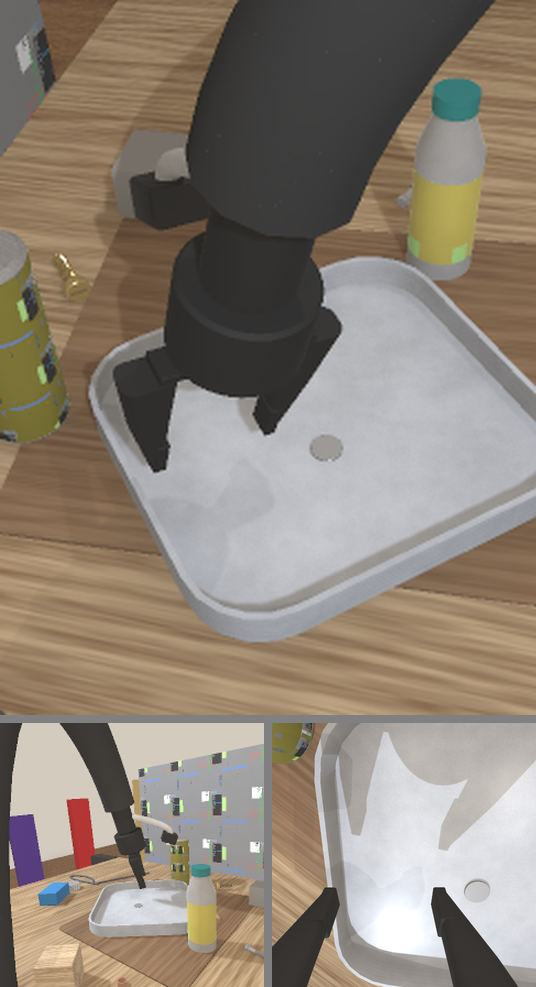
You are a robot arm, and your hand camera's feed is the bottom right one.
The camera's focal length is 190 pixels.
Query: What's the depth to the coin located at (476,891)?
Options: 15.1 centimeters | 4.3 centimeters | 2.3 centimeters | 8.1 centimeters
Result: 15.1 centimeters
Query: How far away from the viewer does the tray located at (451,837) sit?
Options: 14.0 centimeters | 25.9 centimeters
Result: 14.0 centimeters
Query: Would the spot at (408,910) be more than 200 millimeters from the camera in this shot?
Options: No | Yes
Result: No
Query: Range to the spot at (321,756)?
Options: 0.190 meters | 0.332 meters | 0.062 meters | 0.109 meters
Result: 0.109 meters
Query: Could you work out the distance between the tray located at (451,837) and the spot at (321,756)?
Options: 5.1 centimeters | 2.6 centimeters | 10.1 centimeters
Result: 10.1 centimeters
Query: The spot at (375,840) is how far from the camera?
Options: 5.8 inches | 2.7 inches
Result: 5.8 inches
